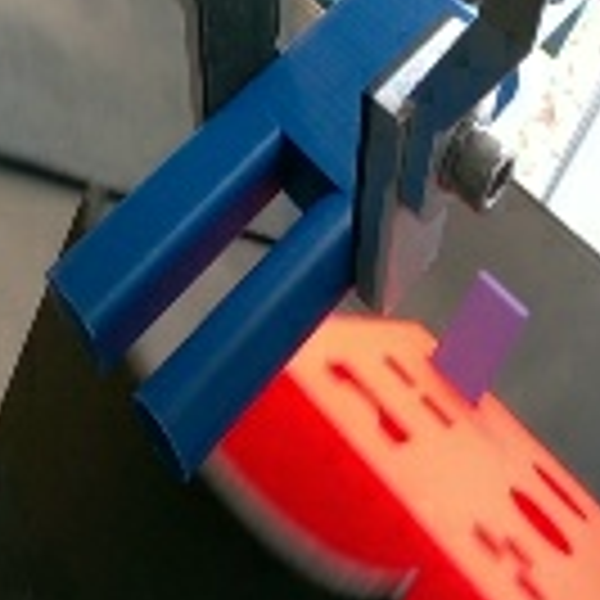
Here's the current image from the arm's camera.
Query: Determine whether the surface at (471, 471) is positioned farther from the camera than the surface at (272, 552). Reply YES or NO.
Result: YES
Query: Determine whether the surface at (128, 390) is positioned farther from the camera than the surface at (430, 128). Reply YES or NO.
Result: YES
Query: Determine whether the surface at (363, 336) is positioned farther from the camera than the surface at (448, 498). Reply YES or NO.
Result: YES
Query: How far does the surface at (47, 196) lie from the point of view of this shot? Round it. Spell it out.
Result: Thirty-nine centimetres
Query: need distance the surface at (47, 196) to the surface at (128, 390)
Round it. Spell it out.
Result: Twenty-three centimetres
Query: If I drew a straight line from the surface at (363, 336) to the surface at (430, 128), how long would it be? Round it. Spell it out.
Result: Twenty-seven centimetres
